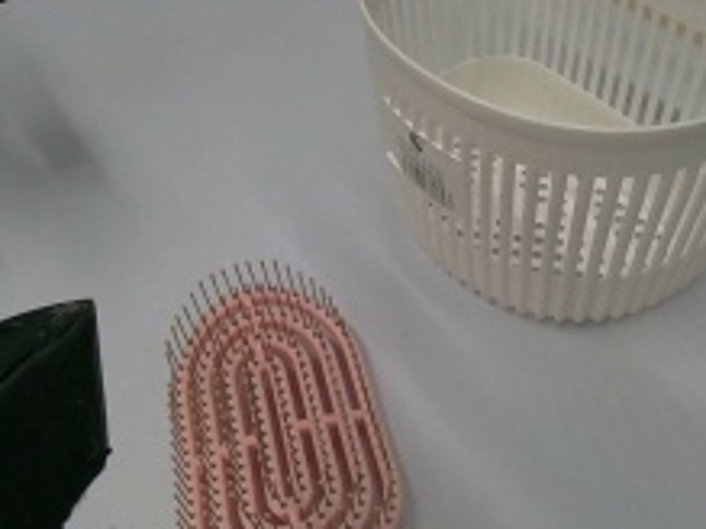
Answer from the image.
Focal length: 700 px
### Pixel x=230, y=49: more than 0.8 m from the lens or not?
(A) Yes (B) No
B

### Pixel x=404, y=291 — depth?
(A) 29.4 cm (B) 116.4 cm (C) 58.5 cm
A

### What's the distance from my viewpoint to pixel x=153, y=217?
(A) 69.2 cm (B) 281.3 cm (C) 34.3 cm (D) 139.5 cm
C

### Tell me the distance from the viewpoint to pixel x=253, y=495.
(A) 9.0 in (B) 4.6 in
A

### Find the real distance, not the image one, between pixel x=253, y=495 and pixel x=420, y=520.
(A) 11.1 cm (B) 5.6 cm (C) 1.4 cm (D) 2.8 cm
B

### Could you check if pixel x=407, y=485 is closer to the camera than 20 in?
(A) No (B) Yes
B

